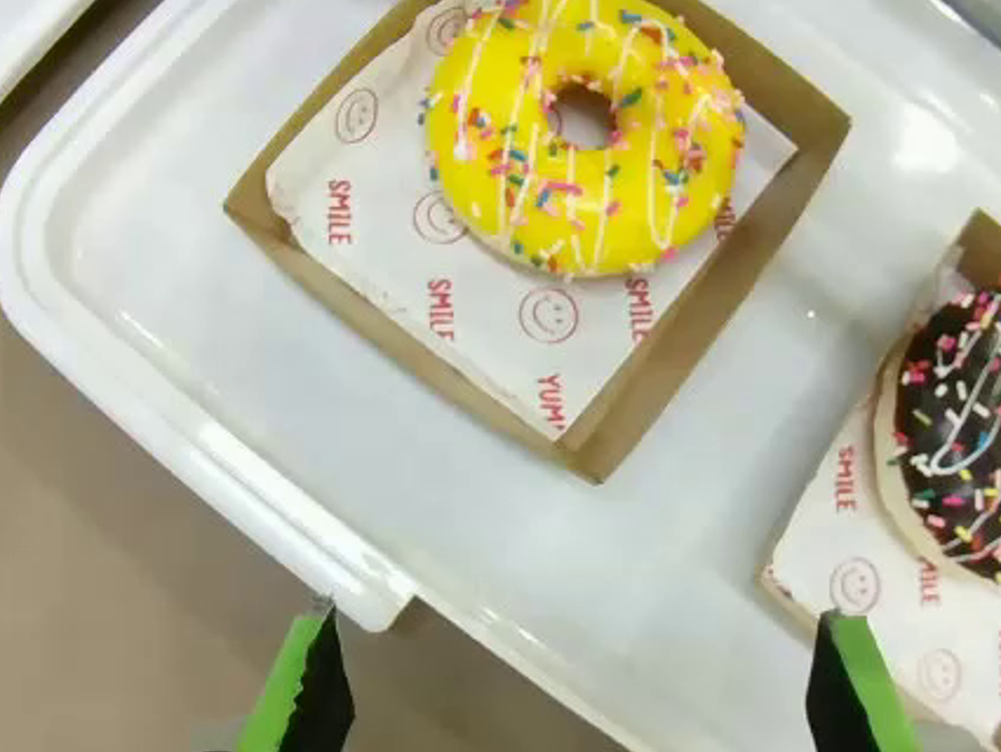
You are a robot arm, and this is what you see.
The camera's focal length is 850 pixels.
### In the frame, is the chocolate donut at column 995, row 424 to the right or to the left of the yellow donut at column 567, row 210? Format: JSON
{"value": "right"}

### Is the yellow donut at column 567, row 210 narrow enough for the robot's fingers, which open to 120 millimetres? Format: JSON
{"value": true}

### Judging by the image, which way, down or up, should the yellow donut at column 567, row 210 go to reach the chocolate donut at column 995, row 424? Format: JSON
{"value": "down"}

